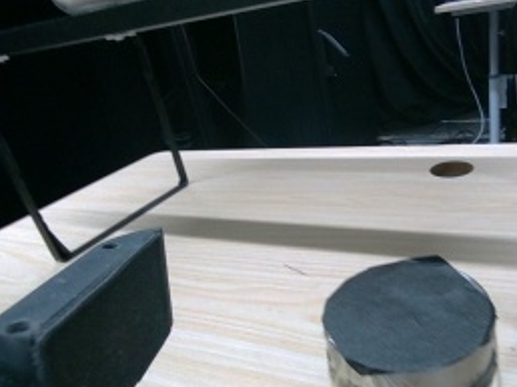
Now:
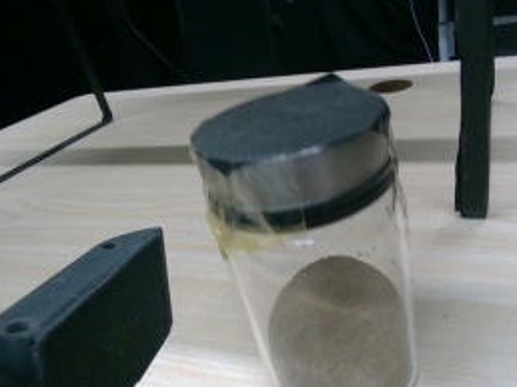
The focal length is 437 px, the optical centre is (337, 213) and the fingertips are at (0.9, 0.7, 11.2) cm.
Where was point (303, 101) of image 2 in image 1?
[416, 286]
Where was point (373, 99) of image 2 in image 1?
[479, 295]
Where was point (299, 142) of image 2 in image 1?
[426, 355]
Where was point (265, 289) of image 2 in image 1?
out of view
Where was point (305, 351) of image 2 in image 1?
out of view
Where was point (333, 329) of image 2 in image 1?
out of view
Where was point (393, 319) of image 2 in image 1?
out of view
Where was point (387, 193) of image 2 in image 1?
out of view
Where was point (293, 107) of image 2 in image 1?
[409, 295]
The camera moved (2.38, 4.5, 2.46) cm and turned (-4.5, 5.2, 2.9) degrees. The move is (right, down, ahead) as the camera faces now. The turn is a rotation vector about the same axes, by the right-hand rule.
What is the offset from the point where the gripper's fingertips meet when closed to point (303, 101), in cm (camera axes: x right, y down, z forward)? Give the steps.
Same point in image 1: (416, 286)
Lens distortion: small
Without the rotation = (416, 286) rotated by (4.5, -5.2, -2.9) degrees = (378, 247)
Disparity in y = 247 − 101 = 146 px
Pixels from centre = 247 − 213 = 34 px
Depth = (focal length × move down − pixels from centre × move ahead) / disparity = (437 × 4.5 − 34 × 2.46) / 146 = (1966.5 − 83.64) / 146 = 1882.86 / 146 = 12.9 cm
Right of the camera = (x − centre x) × depth / focal length = (303 − 337) × 12.9 / 437 = -1.0 cm
Down from the camera = (y − centre y) × depth / focal length = (101 − 213) × 12.9 / 437 = -3.3 cm
Offset = (right, down, depth) − fingertips = (-1.0, -3.3, 12.9) − (0.9, 0.7, 11.2) = (-1.9, -4.0, 1.7) cm
Would the fingertips close on that exact spot? no
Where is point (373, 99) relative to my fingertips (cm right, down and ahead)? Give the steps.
Same point in image 1: (479, 295)
Lens distortion: small
Without the rotation = (479, 295) rotated by (4.5, -5.2, -2.9) degrees = (438, 252)
Disparity in y = 252 − 99 = 153 px
Pixels from centre = 252 − 213 = 39 px
Depth = (focal length × move down − pixels from centre × move ahead) / disparity = (437 × 4.5 − 39 × 2.46) / 153 = (1966.5 − 95.94) / 153 = 1870.56 / 153 = 12.2 cm
Right of the camera = (x − centre x) × depth / focal length = (373 − 337) × 12.2 / 437 = 1.0 cm
Down from the camera = (y − centre y) × depth / focal length = (99 − 213) × 12.2 / 437 = -3.2 cm
Offset = (right, down, depth) − fingertips = (1.0, -3.2, 12.2) − (0.9, 0.7, 11.2) = (0.1, -3.9, 1.0) cm
Would the fingertips close on that exact spot? no
